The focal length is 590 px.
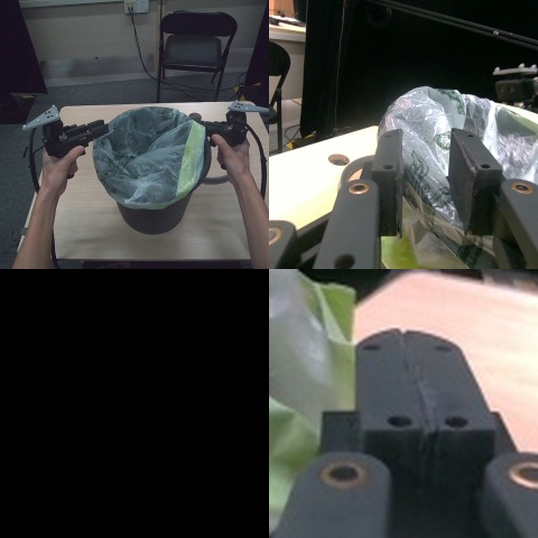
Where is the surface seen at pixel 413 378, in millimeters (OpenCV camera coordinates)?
(1, -4, 100)

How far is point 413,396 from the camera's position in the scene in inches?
3.67

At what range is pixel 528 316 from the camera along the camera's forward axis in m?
0.538

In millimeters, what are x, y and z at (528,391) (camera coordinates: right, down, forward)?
(94, -10, 454)

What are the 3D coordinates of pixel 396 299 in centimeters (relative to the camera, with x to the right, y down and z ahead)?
(-0.8, -11.6, 64.7)

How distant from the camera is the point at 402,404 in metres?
0.090

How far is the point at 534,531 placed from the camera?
0.209 ft

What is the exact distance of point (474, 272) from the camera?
180.0 centimetres

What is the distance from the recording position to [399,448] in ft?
0.275

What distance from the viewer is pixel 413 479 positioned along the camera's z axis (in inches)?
3.34

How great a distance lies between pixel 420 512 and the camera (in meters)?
0.086

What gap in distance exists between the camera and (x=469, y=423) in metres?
0.086
